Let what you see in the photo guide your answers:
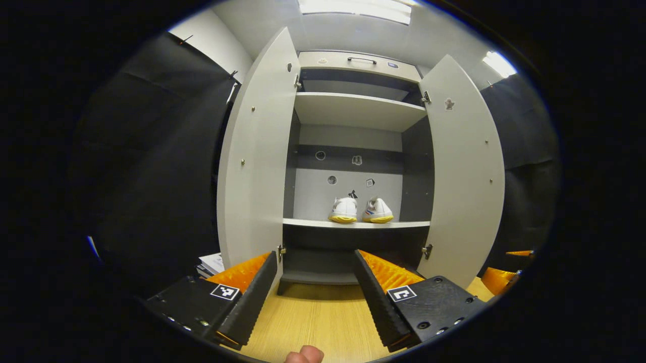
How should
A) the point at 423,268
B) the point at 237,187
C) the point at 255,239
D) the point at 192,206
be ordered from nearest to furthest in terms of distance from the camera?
1. the point at 237,187
2. the point at 255,239
3. the point at 423,268
4. the point at 192,206

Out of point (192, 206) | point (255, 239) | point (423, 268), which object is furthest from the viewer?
point (192, 206)

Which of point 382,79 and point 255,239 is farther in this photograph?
point 382,79

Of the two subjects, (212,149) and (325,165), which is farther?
(212,149)

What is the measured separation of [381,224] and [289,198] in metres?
0.345

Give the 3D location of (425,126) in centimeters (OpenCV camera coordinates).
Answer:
(37.9, -23.5, 46.0)

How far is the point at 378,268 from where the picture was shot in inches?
4.22

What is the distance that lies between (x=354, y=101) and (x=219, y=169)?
1.482 feet

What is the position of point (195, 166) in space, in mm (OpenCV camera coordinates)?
(-702, -109, 691)

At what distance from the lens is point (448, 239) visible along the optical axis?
313mm

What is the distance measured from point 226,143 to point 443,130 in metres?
0.545

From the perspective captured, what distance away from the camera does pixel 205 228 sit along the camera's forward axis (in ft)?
2.452

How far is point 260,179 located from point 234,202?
0.099 metres

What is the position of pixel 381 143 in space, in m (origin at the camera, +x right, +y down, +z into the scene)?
(0.269, -0.206, 0.665)

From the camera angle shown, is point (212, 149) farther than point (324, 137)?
Yes

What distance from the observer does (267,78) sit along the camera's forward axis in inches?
9.63

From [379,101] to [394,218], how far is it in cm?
57.3

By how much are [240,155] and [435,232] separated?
54.6cm

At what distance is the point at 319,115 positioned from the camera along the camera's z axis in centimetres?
57.9

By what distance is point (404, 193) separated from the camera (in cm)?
64.0

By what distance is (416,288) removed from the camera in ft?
0.208

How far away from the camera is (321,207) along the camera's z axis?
2.327 ft

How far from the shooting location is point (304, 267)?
0.528 m
